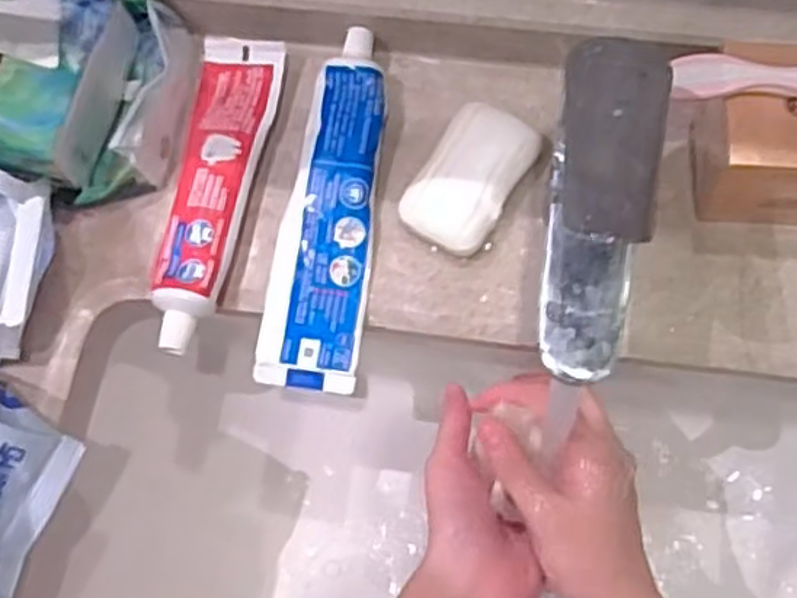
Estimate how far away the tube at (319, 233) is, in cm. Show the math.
Endpoints: (353, 25), (302, 390)
True size ≈ 19.3 cm
Size in the image = √((353 − 302)² + (390 − 25)²) = 369 px
Focal length ≈ 880 px
Distance from the camera = focal length × true size / size in the image = 880 × 19.3 / 369 = 46.0 cm
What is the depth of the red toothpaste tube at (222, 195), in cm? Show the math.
Endpoints: (250, 40), (175, 354)
True size ≈ 17.3 cm
Size in the image = √((250 − 175)² + (354 − 40)²) = 323 px
Distance from the camera = focal length × true size / size in the image = 880 × 17.3 / 323 = 47.1 cm
